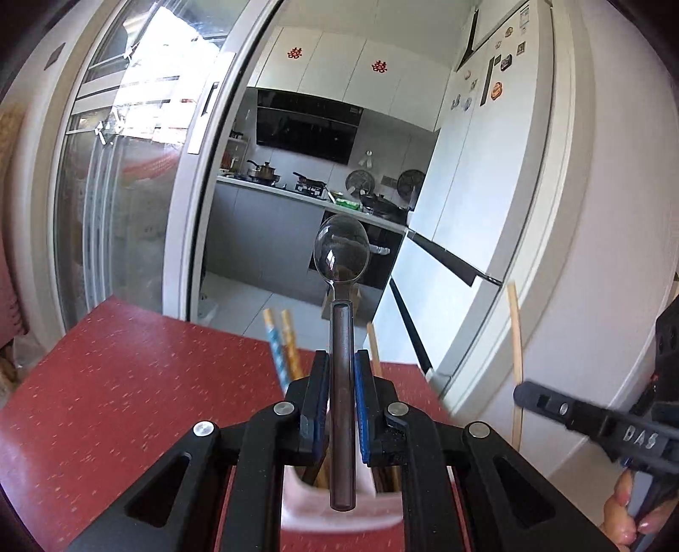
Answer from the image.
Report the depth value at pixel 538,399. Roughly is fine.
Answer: 5 inches.
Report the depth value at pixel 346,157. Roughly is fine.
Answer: 82 inches.
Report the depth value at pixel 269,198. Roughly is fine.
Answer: 69 inches.
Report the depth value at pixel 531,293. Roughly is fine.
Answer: 15 inches.
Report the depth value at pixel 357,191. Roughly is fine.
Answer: 86 inches.
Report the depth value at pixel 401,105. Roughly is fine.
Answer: 63 inches.
